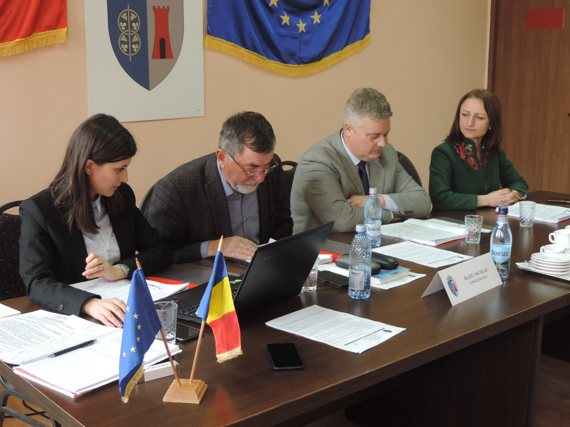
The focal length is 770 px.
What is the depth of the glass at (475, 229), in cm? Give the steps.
Edge pixels: (473, 214), (473, 243)
Actual size across the view ≈ 10.8 cm
Apparent size = 243 - 214 = 29 px
Depth = focal length * actual size / apparent size = 770 * 10.8 / 29 = 286.8 cm
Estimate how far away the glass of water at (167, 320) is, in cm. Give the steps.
Edge pixels: (170, 301), (168, 343)
Actual size across the view ≈ 10.3 cm
Apparent size = sqrt((170 - 168)^2 + (343 - 301)^2) = 42 px
Depth = focal length * actual size / apparent size = 770 * 10.3 / 42 = 188.8 cm
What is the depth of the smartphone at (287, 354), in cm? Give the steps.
Edge pixels: (267, 344), (303, 366)
Actual size across the view ≈ 10.0 cm
Apparent size = sqrt((303 - 267)^2 + (366 - 344)^2) = 42 px
Depth = focal length * actual size / apparent size = 770 * 10.0 / 42 = 183.3 cm
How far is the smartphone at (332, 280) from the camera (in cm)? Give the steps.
Edge pixels: (317, 274), (348, 284)
Actual size across the view ≈ 10.3 cm
Apparent size = sqrt((348 - 317)^2 + (284 - 274)^2) = 33 px
Depth = focal length * actual size / apparent size = 770 * 10.3 / 33 = 240.3 cm
